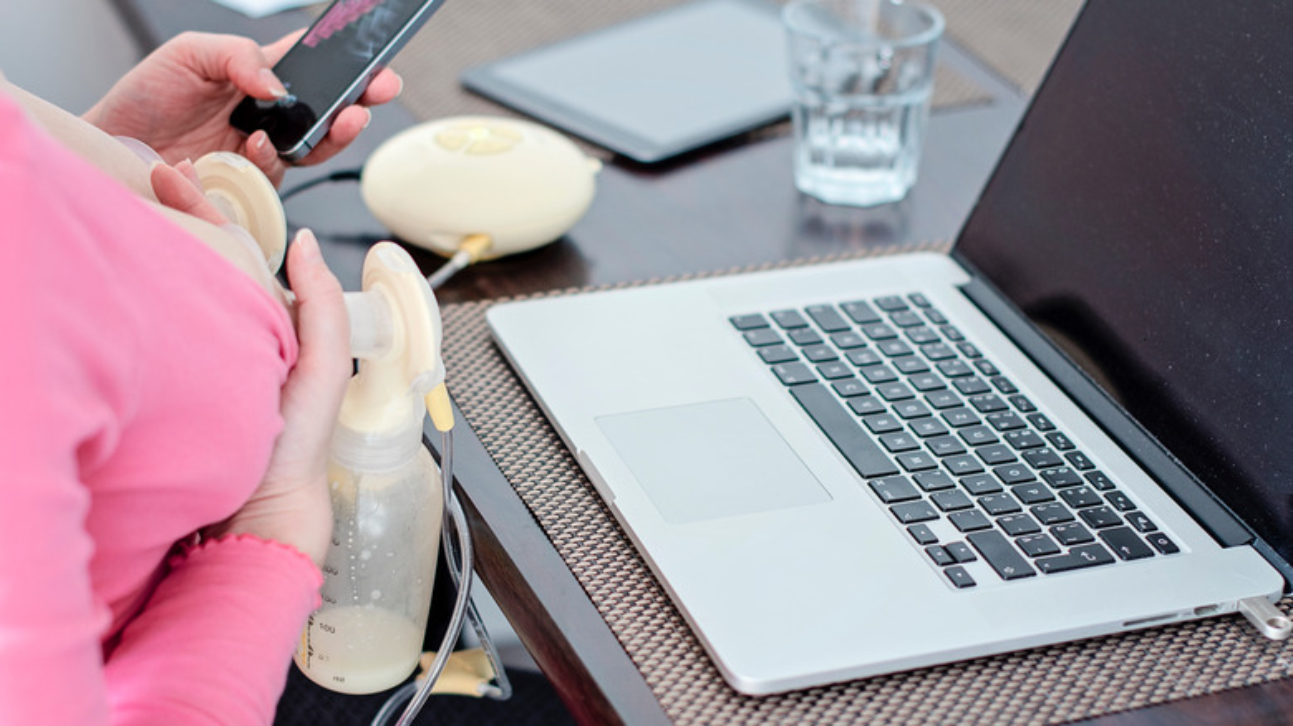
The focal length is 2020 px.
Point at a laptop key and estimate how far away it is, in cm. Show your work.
Position in the image: (844, 431)
Opposite edges: (801, 387), (886, 474)
Size in pixels = sqrt((886 - 801)^2 + (474 - 387)^2) = 122 px
Actual size ≈ 6.3 cm
Depth = focal length * actual size / size in pixels = 2020 * 6.3 / 122 = 104.3 cm
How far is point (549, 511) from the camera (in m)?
0.991
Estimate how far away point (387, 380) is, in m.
0.943
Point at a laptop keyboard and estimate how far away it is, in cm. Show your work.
Position in the image: (950, 440)
Opposite edges: (751, 314), (1159, 556)
Size in pixels = sqrt((1159 - 751)^2 + (556 - 314)^2) = 474 px
Actual size ≈ 24.3 cm
Depth = focal length * actual size / size in pixels = 2020 * 24.3 / 474 = 103.6 cm
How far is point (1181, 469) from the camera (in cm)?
101.4
